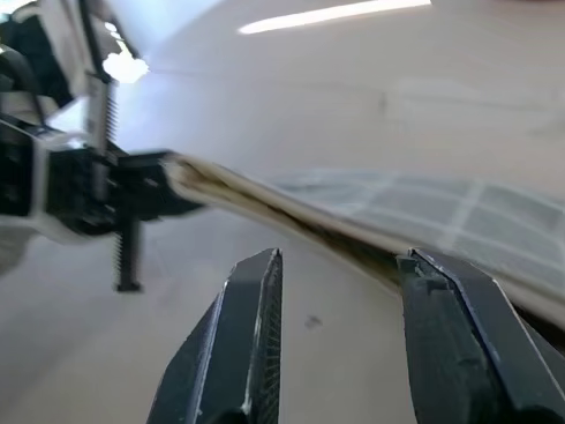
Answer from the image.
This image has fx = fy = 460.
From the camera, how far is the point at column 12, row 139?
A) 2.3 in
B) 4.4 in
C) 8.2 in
C
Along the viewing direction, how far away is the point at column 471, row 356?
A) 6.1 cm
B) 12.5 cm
A
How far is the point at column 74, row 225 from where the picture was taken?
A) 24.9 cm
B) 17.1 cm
A
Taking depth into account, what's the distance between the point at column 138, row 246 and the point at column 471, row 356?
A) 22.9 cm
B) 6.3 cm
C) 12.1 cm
A
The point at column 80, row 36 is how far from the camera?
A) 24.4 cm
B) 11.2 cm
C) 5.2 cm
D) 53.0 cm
A
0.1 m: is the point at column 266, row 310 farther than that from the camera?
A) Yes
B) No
B
